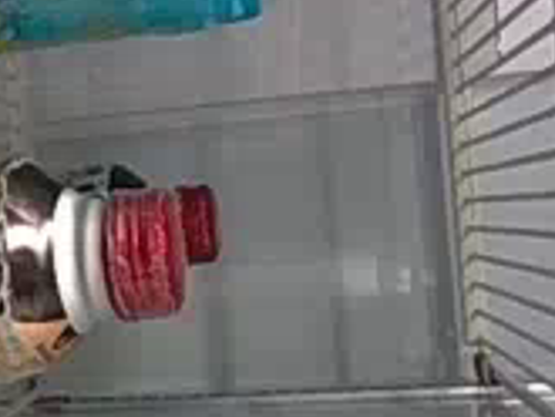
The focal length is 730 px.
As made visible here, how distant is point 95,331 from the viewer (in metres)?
0.476

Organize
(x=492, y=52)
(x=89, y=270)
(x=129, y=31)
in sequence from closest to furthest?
(x=89, y=270) < (x=129, y=31) < (x=492, y=52)

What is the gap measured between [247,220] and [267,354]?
89mm

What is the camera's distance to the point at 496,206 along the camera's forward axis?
1.547ft

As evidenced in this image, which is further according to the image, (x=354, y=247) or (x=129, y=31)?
(x=354, y=247)

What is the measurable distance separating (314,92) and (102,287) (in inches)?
11.71

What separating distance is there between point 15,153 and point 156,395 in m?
0.183

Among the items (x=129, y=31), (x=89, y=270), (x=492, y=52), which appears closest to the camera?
(x=89, y=270)

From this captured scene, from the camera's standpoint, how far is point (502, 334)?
17.97 inches

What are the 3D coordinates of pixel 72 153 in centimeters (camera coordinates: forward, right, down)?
(47.9, -13.9, -3.7)

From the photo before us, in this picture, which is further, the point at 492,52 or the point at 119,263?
the point at 492,52

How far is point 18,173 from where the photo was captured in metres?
0.202

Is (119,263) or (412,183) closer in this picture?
(119,263)

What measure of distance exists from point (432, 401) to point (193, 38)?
26.8 cm

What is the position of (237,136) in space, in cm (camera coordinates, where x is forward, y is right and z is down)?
(48.3, -2.8, -4.7)

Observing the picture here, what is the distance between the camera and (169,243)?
20.4 cm

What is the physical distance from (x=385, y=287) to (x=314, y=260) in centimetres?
4.8

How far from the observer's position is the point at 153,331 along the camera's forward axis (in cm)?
47.8

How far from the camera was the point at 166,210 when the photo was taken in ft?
0.676

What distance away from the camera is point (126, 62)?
18.68 inches

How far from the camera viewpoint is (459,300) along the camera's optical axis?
1.552 feet

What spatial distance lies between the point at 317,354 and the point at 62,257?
0.310 m

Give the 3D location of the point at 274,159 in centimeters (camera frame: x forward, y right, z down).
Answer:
(48.4, -0.4, -3.2)
